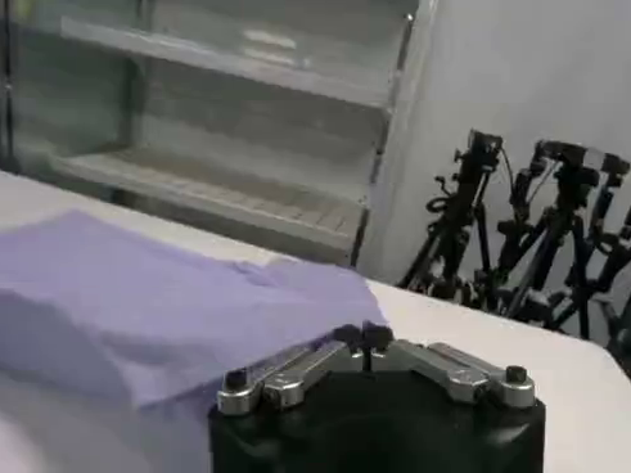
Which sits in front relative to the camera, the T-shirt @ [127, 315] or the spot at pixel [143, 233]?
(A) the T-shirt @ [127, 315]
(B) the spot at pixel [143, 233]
(A) the T-shirt @ [127, 315]

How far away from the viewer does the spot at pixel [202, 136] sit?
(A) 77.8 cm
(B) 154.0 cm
(B) 154.0 cm

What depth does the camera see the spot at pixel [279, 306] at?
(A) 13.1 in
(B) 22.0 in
(B) 22.0 in

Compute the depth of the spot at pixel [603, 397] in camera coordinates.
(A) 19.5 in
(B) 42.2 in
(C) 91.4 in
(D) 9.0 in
(A) 19.5 in

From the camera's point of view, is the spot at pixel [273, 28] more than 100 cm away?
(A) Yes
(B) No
(A) Yes

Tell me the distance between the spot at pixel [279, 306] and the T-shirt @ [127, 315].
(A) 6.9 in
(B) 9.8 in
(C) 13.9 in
(A) 6.9 in

